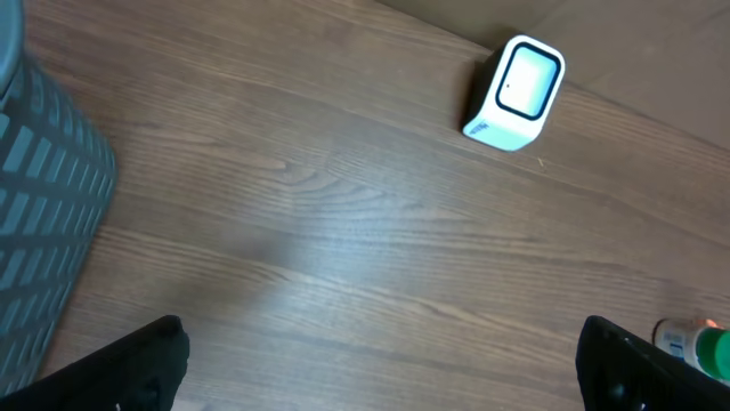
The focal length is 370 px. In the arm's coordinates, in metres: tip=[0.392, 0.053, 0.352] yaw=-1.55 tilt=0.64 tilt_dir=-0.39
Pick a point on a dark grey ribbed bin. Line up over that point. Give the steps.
Dark grey ribbed bin: at (47, 228)
Where the gripper would land: (279, 270)
Gap right in the picture ≈ -0.172 m
Gap up in the picture ≈ 0.037 m
Picture right, in the arm's axes = (cos(yaw), sin(yaw)) = (cos(-1.55), sin(-1.55)) = (0.021, -1.000)
Picture up, in the arm's axes = (-sin(yaw), cos(yaw)) = (1.000, 0.021)
Move = gap right × picture right + gap up × picture up = -0.172 × (0.021, -1.000) + 0.037 × (1.000, 0.021) = (0.033, 0.173) m
New position = tip + move = (0.392, 0.053) + (0.033, 0.173) = (0.425, 0.226) m
Length of the move = √(0.033² + 0.173²) = 0.176 m
Lined up already (within 0.02 m)? 0.176 ≥ 0.02, so no
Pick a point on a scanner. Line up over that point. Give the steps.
Scanner: at (516, 94)
Where the gripper would land: (279, 270)
Gap right in the picture ≈ 0.276 m
Gap up in the picture ≈ 0.220 m
Picture right, in the arm's axes = (cos(yaw), sin(yaw)) = (cos(-1.55), sin(-1.55)) = (0.021, -1.000)
Picture up, in the arm's axes = (-sin(yaw), cos(yaw)) = (1.000, 0.021)
Move = gap right × picture right + gap up × picture up = 0.276 × (0.021, -1.000) + 0.220 × (1.000, 0.021) = (0.226, -0.271) m
New position = tip + move = (0.392, 0.053) + (0.226, -0.271) = (0.618, -0.218) m
Length of the move = √(0.226² + (-0.271)²) = 0.353 m
Lined up already (within 0.02 m)? 0.353 ≥ 0.02, so no
